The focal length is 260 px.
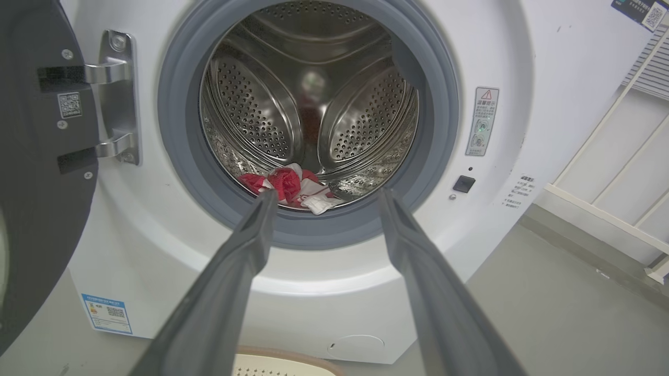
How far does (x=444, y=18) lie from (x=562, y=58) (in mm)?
129

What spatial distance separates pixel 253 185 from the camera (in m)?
0.432

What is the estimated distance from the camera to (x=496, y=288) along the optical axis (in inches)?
36.27

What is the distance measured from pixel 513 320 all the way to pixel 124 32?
1149 millimetres

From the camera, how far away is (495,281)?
0.948m

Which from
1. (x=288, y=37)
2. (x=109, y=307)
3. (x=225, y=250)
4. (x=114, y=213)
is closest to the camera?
(x=225, y=250)

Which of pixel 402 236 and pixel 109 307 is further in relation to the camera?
pixel 109 307

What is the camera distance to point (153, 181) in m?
0.322

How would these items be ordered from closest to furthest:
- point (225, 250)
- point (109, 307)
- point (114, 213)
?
point (225, 250) → point (114, 213) → point (109, 307)

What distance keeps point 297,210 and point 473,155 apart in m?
0.284

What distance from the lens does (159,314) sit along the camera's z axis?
1.407ft

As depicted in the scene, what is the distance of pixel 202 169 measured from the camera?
0.332 meters

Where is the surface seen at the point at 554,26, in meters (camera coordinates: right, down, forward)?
(0.212, -0.148, 0.233)

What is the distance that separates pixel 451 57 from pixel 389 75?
415mm

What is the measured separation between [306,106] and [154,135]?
42.7 centimetres

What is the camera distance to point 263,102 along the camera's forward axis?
664mm

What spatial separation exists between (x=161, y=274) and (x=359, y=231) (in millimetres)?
304

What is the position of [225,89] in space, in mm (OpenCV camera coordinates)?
(-273, -233, 647)

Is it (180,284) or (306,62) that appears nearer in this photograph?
(180,284)

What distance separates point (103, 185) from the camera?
30.2 cm

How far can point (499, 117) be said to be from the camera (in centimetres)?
29.8

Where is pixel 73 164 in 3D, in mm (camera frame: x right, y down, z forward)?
(-244, -15, 232)

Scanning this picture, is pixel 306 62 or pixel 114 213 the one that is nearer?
pixel 114 213
